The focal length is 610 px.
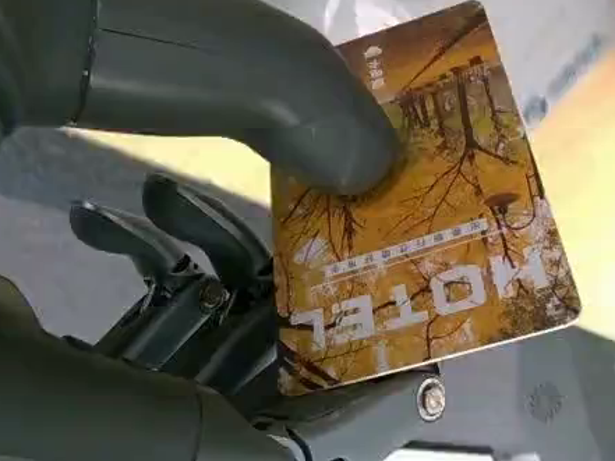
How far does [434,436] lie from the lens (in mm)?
3468

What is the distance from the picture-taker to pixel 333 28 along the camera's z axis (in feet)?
0.573

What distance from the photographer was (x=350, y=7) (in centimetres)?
16.9

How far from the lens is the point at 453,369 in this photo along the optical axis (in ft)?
8.649
